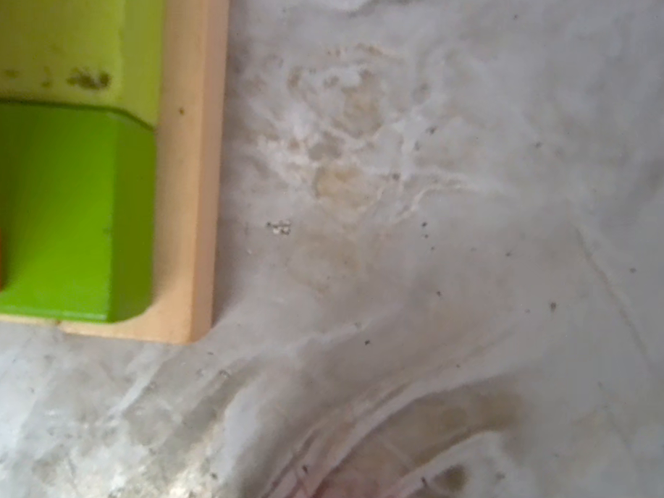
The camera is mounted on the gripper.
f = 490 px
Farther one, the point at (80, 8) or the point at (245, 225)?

point at (245, 225)

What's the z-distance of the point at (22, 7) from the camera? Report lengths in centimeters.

7.2

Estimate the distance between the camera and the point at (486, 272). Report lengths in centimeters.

9.9

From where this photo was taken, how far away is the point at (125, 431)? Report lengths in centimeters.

10.2

